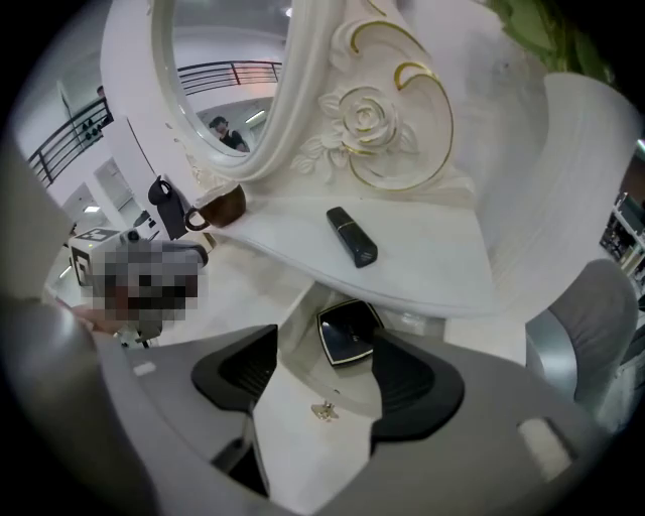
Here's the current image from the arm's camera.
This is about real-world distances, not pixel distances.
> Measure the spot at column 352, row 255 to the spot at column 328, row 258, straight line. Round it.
roughly 3 centimetres
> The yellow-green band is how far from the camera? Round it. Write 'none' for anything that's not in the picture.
none
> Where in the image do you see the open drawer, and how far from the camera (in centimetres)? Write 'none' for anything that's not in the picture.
column 303, row 378, 14 centimetres
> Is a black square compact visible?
yes
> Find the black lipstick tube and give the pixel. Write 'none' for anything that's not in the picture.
column 352, row 236
